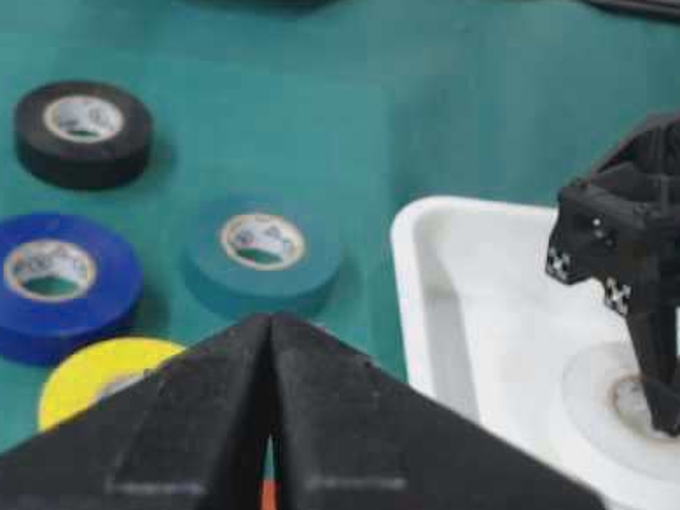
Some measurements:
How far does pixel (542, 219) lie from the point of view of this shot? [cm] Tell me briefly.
Pixel (542, 219) appears at a camera distance of 53.6 centimetres.
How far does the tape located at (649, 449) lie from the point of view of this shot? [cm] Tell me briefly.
The tape located at (649, 449) appears at a camera distance of 43.4 centimetres.
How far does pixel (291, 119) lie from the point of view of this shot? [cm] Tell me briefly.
Pixel (291, 119) appears at a camera distance of 62.3 centimetres.
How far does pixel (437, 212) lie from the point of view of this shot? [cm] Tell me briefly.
Pixel (437, 212) appears at a camera distance of 52.8 centimetres.
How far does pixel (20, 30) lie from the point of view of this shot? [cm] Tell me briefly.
Pixel (20, 30) appears at a camera distance of 63.8 centimetres.
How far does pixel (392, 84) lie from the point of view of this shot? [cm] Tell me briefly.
Pixel (392, 84) appears at a camera distance of 66.9 centimetres.
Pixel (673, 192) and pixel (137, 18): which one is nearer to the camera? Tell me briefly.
Between pixel (673, 192) and pixel (137, 18), the one closer to the camera is pixel (673, 192).
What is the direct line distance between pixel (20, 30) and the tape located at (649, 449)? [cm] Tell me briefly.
The straight-line distance between pixel (20, 30) and the tape located at (649, 449) is 41.2 centimetres.
